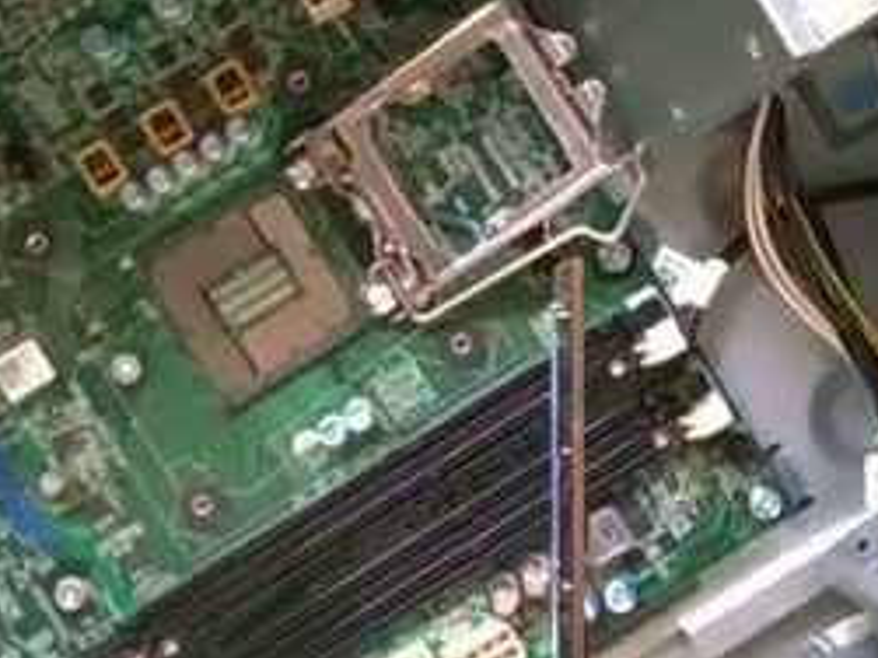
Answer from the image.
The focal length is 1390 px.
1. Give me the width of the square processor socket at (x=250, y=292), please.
4.0 cm
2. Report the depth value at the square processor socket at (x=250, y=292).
33.6 cm
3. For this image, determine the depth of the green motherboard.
33.9 cm
